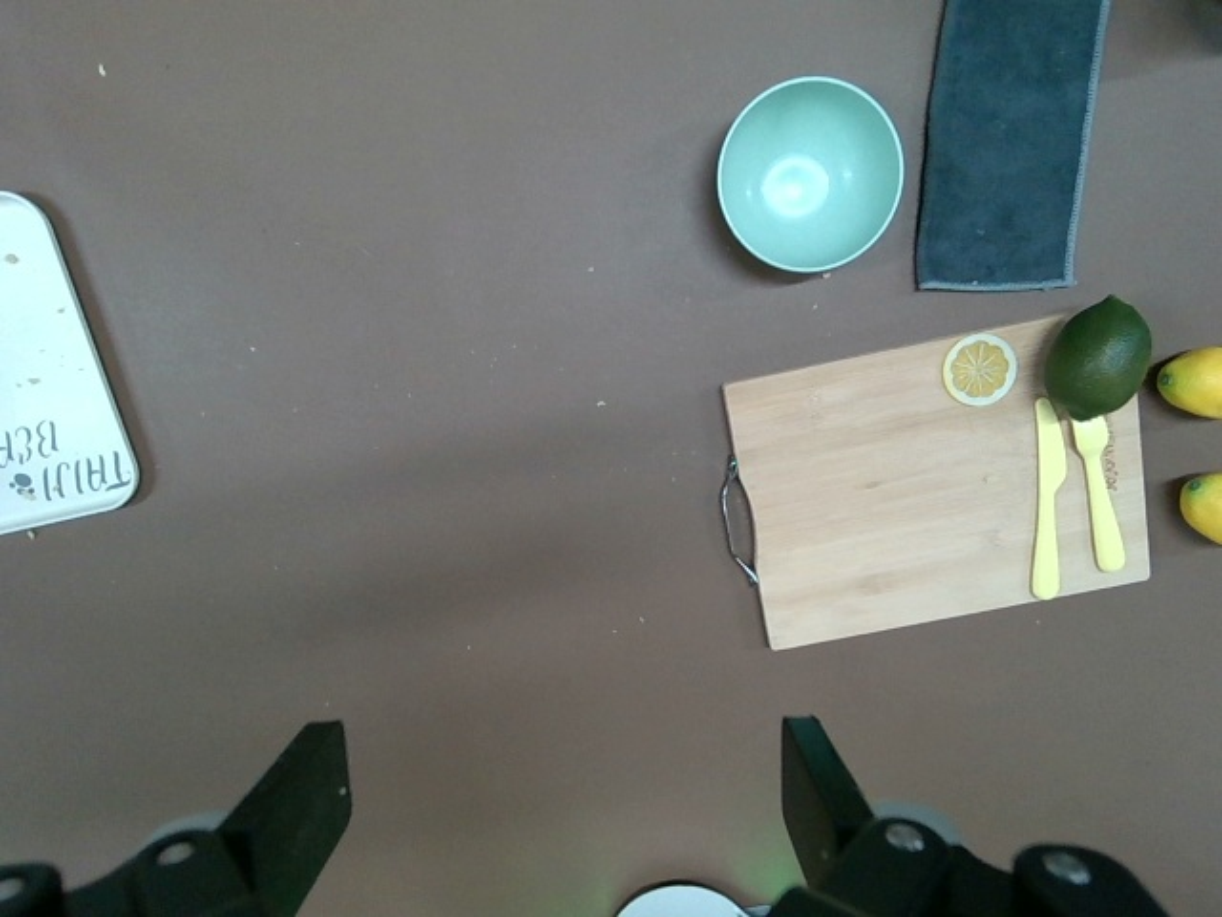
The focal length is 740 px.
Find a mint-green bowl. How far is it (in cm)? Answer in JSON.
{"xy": [812, 153], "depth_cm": 56.1}
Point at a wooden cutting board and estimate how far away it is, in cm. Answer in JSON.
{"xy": [888, 491], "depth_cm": 61.2}
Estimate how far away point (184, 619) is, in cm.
65.3
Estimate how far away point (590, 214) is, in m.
0.582
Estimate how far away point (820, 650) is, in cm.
64.7
